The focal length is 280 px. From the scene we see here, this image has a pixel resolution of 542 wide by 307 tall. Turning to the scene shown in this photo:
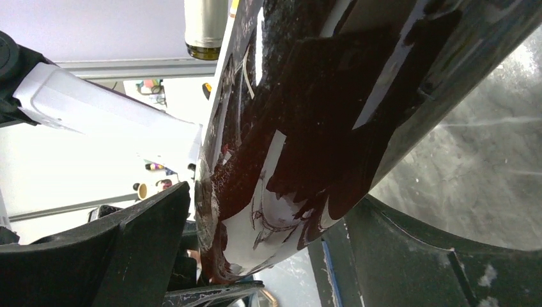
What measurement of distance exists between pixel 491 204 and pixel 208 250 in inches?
6.82

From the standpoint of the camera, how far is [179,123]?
12.82 inches

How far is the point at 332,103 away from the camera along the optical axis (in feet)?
0.221

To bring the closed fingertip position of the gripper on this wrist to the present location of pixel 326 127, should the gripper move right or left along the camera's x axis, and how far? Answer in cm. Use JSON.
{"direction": "right", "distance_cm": 1.9}

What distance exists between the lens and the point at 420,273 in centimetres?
6.6

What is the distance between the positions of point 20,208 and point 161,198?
2586 millimetres

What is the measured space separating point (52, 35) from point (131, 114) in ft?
1.118

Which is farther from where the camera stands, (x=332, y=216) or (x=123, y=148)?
(x=123, y=148)

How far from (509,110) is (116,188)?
241.0 cm

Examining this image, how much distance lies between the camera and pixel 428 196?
21.6 cm

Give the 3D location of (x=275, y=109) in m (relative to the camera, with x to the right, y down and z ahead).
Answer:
(0.000, -0.011, 0.072)

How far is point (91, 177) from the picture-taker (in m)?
2.055

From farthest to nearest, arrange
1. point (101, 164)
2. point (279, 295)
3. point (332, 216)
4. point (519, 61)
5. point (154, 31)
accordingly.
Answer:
1. point (101, 164)
2. point (279, 295)
3. point (154, 31)
4. point (519, 61)
5. point (332, 216)

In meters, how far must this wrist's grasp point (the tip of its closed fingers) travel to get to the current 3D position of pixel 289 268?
0.423

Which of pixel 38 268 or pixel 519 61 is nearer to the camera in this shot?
pixel 38 268

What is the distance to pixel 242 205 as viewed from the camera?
0.305ft

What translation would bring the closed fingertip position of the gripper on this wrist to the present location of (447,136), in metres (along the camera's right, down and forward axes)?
(0.127, -0.030, 0.045)

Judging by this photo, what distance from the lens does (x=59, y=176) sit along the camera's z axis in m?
1.984

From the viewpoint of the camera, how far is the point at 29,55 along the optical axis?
28.7cm

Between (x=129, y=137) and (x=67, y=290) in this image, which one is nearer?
(x=67, y=290)

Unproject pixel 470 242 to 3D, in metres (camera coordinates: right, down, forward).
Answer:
(0.048, 0.022, 0.068)

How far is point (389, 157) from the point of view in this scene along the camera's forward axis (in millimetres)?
80

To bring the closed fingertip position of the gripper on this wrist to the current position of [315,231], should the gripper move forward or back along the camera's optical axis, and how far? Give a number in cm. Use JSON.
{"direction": "back", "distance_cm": 5.0}

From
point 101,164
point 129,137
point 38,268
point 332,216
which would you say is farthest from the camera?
point 101,164

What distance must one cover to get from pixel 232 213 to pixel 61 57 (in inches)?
25.23

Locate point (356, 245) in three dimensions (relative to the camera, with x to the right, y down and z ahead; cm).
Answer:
(3.5, 4.0, 11.9)

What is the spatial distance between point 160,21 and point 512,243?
579 mm
